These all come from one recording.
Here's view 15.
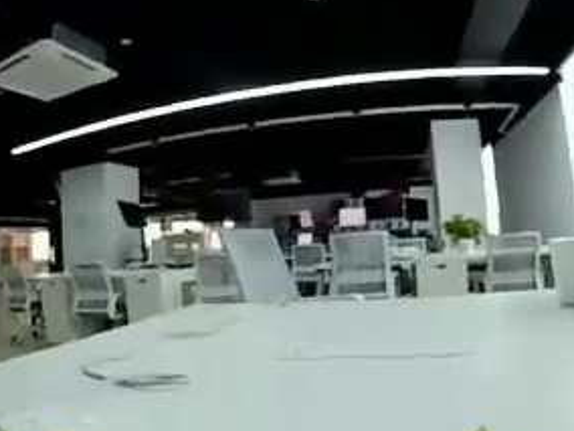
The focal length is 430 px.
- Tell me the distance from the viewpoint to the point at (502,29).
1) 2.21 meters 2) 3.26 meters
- 2)
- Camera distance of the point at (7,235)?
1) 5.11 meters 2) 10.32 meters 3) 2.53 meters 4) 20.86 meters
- 1)
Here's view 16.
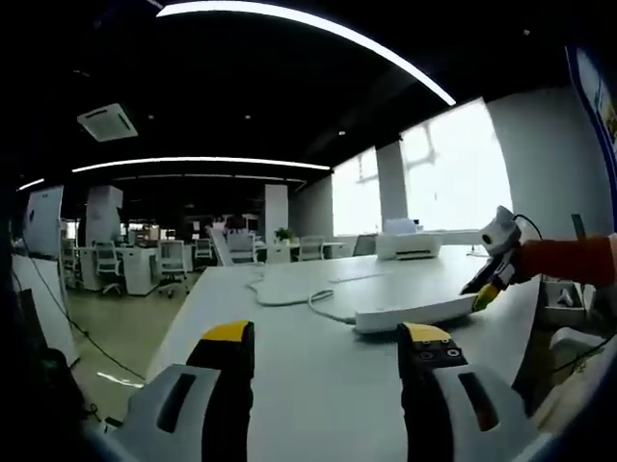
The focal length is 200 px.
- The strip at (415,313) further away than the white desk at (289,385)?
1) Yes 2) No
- 1)
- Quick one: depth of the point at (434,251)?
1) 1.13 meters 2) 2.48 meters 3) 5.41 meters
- 1)
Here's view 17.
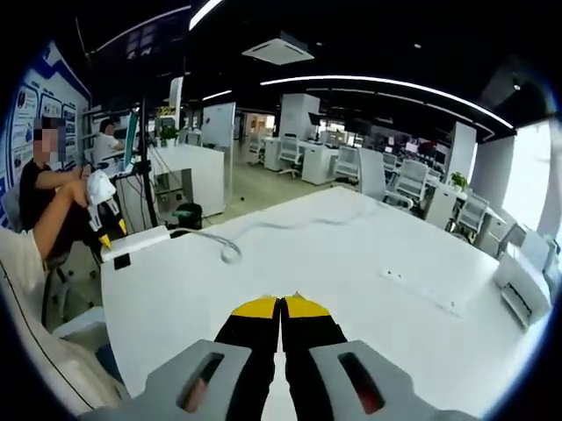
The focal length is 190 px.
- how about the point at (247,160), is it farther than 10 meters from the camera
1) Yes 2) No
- 2)
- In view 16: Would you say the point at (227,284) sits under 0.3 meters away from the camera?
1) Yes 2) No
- 2)
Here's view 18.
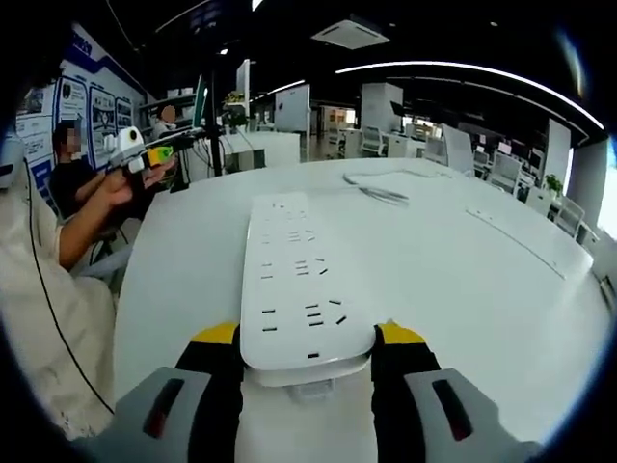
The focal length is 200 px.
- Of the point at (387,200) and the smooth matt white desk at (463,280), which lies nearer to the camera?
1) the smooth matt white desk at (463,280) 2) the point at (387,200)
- 1)
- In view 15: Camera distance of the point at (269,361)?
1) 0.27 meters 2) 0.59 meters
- 2)
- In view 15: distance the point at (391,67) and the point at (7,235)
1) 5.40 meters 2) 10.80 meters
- 1)
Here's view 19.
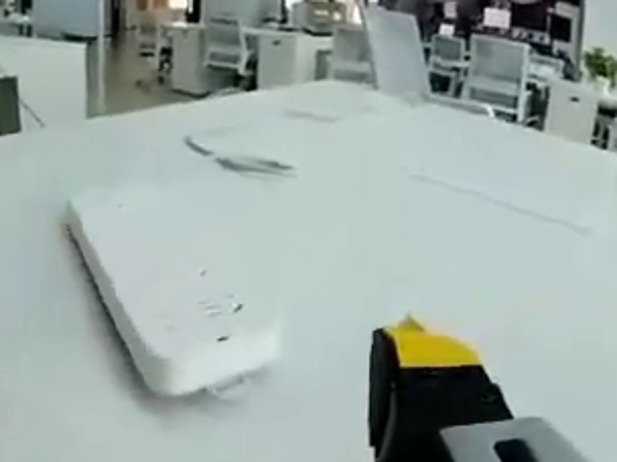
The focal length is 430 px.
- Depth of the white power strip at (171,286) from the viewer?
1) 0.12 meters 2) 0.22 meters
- 2)
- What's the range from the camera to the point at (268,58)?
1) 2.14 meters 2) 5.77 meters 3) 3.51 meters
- 3)
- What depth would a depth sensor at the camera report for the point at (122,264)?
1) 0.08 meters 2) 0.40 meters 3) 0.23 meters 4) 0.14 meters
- 3)
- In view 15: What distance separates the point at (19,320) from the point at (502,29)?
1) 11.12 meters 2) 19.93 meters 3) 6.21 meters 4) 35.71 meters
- 3)
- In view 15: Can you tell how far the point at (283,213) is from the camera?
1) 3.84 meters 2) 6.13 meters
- 2)
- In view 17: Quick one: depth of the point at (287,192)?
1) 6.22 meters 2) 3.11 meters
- 2)
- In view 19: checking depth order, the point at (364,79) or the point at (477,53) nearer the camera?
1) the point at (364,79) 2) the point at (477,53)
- 2)
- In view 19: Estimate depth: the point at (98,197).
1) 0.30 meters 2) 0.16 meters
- 1)
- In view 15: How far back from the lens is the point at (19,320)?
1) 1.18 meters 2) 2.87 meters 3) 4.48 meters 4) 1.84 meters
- 3)
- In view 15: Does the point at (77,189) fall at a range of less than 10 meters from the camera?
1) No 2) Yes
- 2)
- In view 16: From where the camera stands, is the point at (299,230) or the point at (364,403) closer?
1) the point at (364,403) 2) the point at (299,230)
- 1)
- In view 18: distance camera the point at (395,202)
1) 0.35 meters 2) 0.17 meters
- 1)
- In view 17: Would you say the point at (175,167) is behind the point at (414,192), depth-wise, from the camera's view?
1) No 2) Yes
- 1)
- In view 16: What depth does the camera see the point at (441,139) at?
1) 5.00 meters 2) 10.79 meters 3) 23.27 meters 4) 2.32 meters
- 4)
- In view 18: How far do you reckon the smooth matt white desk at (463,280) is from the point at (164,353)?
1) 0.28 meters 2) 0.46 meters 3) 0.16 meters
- 1)
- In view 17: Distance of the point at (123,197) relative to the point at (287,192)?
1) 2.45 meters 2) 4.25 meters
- 1)
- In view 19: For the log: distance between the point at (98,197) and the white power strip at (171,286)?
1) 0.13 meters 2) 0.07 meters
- 1)
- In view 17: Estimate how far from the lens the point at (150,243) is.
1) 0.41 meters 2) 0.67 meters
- 1)
